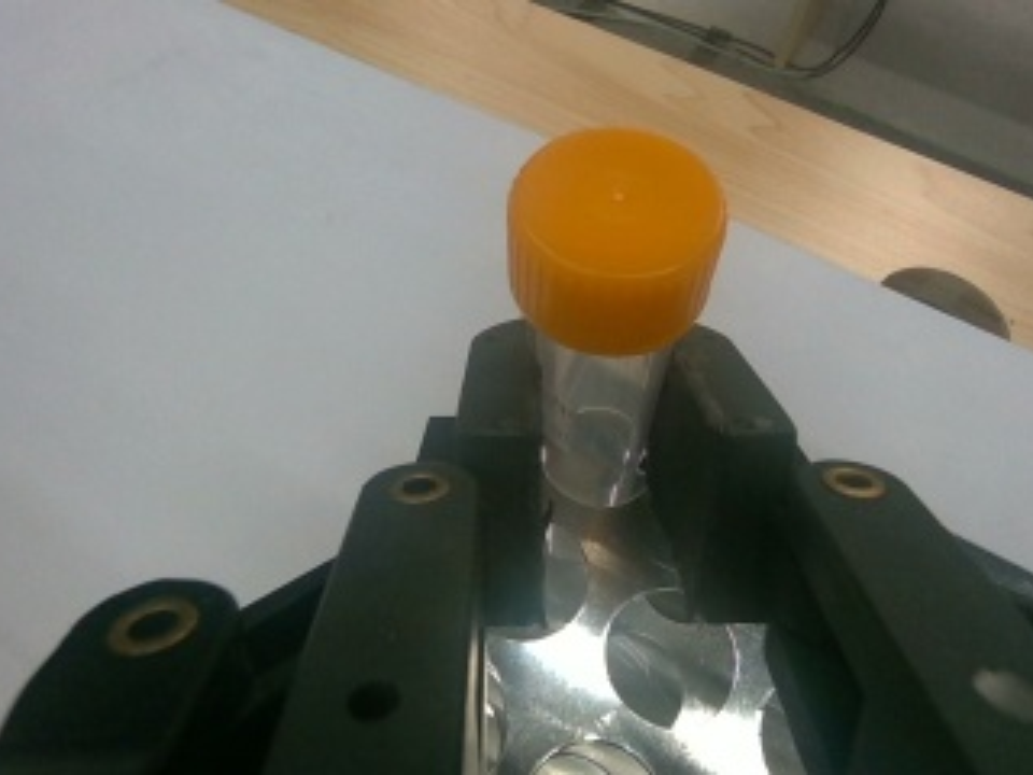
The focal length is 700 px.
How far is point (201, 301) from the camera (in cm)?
21.2
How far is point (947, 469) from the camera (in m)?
0.20
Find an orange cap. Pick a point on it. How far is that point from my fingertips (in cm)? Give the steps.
Where the fingertips would meet: at (600, 428), depth ~ 11.2 cm
Orange cap: at (614, 205), depth ~ 6.0 cm
Forward = object depth - fingertip depth = 6.0 - 11.2 = -5.2 cm
Right of the fingertips ~ -0.3 cm
Down from the fingertips ~ -2.2 cm
Total distance = sqrt(forward**2 + right**2 + down**2) = sqrt((-5.2)**2 + (-0.3)**2 + (-2.2)**2) = 5.7 cm
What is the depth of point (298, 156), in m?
0.24
